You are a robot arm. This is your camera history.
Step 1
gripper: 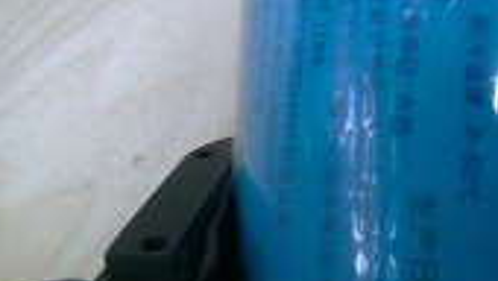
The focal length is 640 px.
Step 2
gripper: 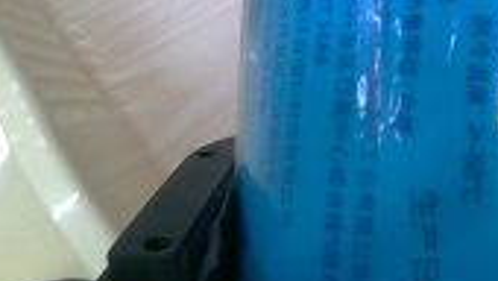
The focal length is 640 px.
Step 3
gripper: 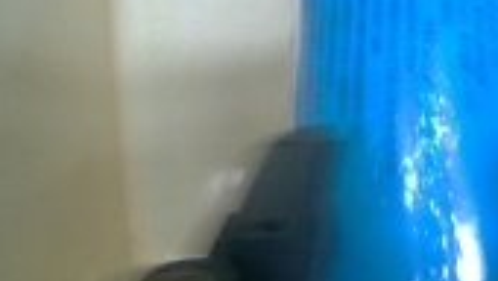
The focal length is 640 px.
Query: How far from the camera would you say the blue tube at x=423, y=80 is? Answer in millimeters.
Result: Somewhere near 96 millimeters.
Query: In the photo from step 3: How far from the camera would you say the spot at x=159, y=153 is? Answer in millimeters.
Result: I'd say 263 millimeters.
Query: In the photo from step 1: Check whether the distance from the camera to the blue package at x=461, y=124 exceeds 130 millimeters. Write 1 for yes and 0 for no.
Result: 0
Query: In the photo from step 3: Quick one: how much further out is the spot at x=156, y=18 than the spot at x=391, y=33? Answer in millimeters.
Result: 147 millimeters, approximately.
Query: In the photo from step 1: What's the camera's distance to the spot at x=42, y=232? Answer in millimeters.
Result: It's 182 millimeters away.
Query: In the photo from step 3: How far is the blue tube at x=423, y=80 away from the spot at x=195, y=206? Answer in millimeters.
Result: approx 184 millimeters
